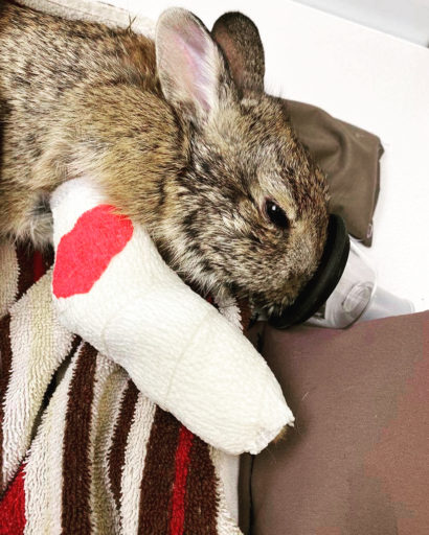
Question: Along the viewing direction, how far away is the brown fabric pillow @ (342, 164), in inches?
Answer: 13.6 inches

